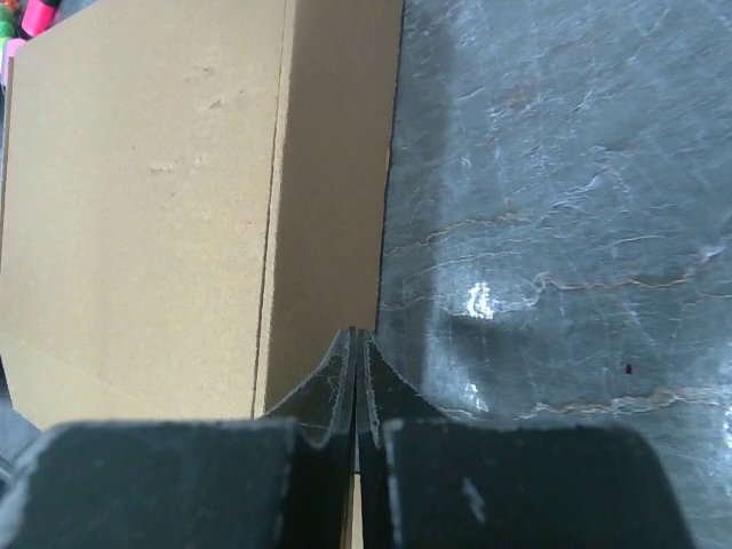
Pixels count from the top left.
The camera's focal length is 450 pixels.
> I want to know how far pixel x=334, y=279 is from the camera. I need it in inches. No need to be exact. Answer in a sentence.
Pixel x=334, y=279 has a depth from the camera of 6 in.
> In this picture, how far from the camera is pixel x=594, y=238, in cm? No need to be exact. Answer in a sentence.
From the viewpoint of this photo, pixel x=594, y=238 is 14 cm away.
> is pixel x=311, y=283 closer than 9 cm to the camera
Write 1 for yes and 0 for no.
0
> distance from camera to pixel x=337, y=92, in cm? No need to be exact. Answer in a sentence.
Pixel x=337, y=92 sits 15 cm from the camera.
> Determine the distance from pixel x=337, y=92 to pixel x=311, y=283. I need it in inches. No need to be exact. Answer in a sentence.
Pixel x=337, y=92 and pixel x=311, y=283 are 3 in apart.
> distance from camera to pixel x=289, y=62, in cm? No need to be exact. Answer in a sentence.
The camera sees pixel x=289, y=62 at a depth of 14 cm.
